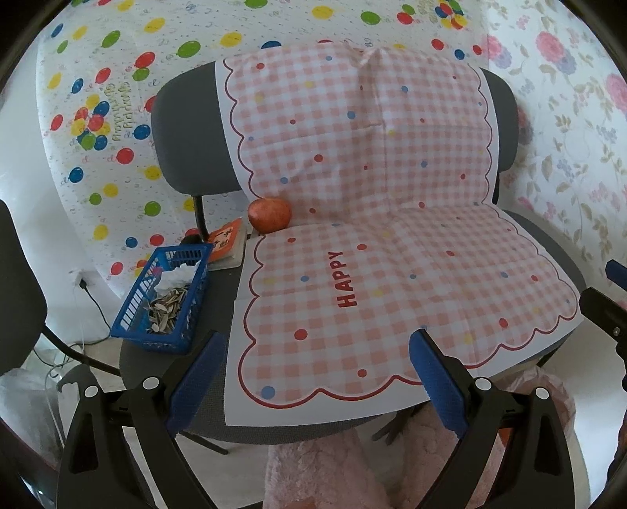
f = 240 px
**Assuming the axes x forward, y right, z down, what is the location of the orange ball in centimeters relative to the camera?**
[42.5, -8.3, -9.4]

